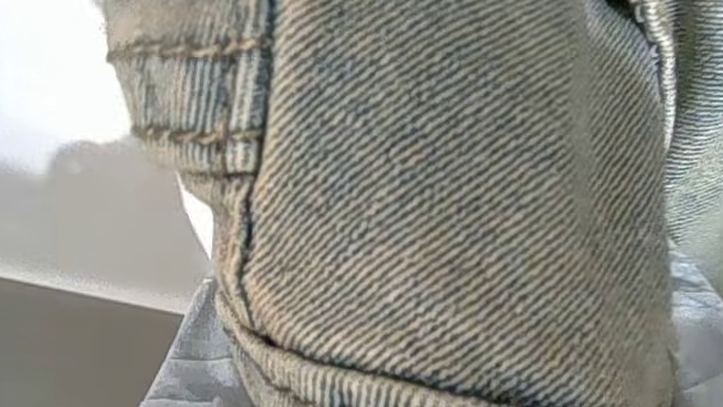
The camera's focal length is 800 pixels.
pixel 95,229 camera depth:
12 in
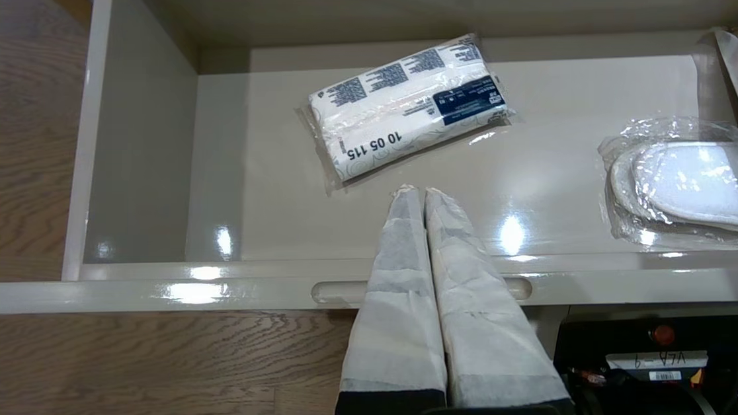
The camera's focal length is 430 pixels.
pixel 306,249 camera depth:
18 in
